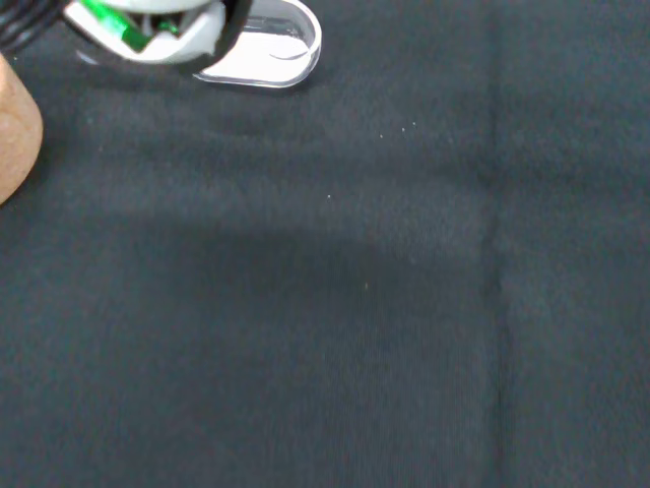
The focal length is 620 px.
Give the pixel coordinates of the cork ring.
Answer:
[15,132]

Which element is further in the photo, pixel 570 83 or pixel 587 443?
pixel 570 83

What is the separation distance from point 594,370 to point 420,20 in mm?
157

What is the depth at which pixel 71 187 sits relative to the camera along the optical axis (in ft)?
0.75

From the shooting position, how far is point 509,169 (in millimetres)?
223

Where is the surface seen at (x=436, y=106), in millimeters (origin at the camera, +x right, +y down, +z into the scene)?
(42, -53, 239)

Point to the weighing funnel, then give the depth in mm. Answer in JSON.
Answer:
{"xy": [268, 50], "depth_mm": 248}

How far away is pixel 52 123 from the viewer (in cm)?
24.5

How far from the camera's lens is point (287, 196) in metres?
0.22

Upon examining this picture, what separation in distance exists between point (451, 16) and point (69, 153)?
0.16 meters

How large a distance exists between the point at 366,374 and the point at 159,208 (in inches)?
3.74

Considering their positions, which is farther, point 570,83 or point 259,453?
point 570,83

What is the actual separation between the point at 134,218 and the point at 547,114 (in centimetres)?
15.7

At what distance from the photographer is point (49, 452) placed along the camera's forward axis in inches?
7.20

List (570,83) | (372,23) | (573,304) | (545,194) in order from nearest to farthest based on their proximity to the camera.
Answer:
(573,304)
(545,194)
(570,83)
(372,23)

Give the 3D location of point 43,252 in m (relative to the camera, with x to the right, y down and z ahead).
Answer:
(-0.098, 0.003, 0.216)

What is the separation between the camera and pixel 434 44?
0.26 metres

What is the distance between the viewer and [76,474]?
17.9cm

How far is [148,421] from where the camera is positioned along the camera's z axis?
0.609 feet
